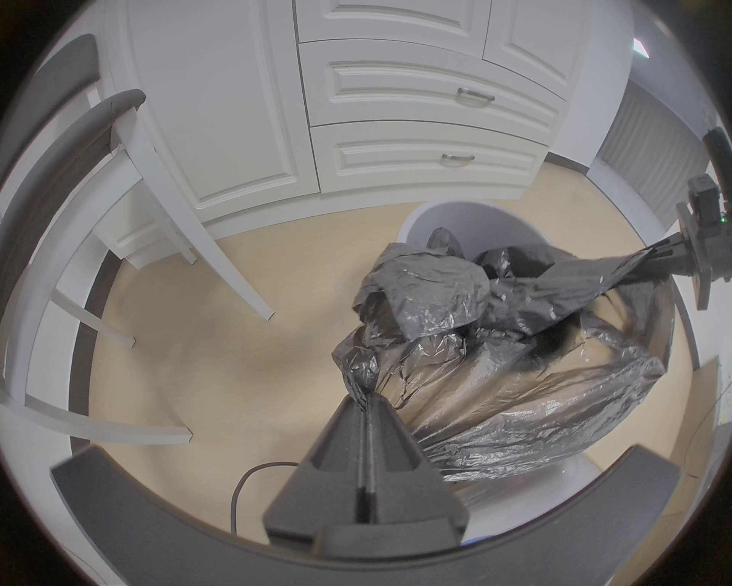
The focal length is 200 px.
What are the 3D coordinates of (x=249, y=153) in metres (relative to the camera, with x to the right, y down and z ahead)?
(-0.268, -0.323, 0.354)

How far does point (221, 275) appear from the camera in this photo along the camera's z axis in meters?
0.258

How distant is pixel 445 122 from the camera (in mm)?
375

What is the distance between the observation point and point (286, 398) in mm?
328

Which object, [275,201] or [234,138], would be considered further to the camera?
[275,201]

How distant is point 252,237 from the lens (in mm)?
537

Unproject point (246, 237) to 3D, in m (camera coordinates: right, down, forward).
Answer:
(-0.368, -0.172, 0.539)

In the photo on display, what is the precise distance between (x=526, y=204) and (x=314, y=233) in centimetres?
86.3

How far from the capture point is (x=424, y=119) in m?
0.367

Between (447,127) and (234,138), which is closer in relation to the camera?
(234,138)

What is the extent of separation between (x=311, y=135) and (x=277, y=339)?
457 millimetres

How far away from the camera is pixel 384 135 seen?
0.395m

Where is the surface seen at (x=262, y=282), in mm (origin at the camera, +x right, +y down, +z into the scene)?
(-259, -28, 460)

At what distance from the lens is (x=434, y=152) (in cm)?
44.8

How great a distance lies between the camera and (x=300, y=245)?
51.7cm

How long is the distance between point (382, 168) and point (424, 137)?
14.0cm

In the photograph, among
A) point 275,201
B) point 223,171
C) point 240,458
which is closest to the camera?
point 240,458

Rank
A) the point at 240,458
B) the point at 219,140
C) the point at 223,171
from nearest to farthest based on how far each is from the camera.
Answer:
the point at 240,458 < the point at 219,140 < the point at 223,171

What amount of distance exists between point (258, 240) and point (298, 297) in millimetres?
251

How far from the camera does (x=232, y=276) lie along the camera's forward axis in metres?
0.278

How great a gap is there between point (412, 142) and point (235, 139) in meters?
0.422

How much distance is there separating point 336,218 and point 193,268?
1.559 ft

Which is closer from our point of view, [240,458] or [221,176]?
[240,458]
